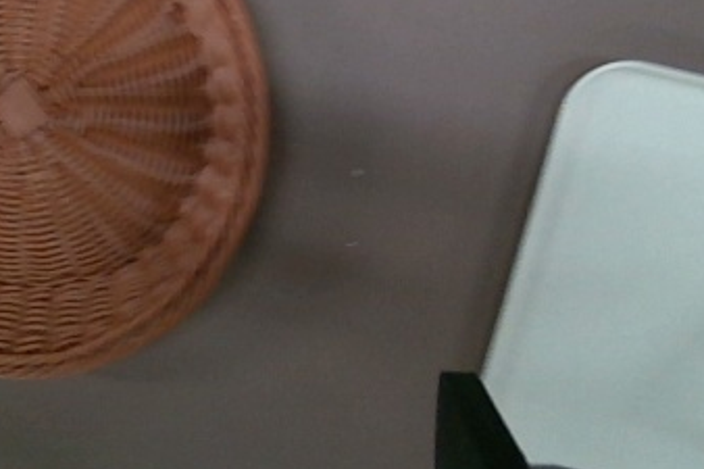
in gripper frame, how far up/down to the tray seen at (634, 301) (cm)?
9.8cm down
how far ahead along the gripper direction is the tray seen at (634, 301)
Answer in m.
0.284m
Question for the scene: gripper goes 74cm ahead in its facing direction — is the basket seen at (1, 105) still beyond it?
no
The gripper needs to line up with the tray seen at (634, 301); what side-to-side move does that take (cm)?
22.4cm right
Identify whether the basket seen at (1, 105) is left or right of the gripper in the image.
left
